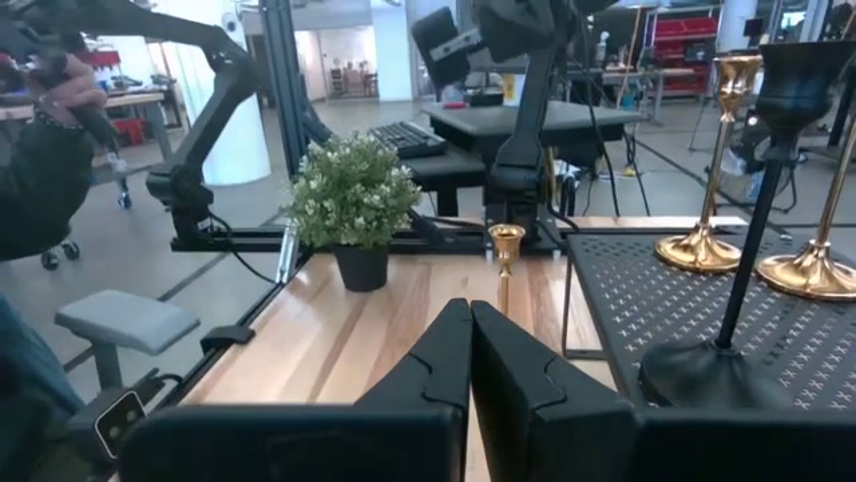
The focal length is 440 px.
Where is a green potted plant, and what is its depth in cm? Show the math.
Location: (355, 192)
Endpoints: (292, 186), (398, 228)
Span in pixels = √((398 − 292)² + (228 − 186)²) = 114 px
True span ≈ 14.5 cm
Distance from the camera = focal length × true span / span in pixels = 440 × 14.5 / 114 = 56.0 cm
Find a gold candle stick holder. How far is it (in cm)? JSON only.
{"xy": [693, 252], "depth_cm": 36.9}
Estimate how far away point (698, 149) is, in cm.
410.5
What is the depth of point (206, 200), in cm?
81.2
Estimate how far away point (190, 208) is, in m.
0.794
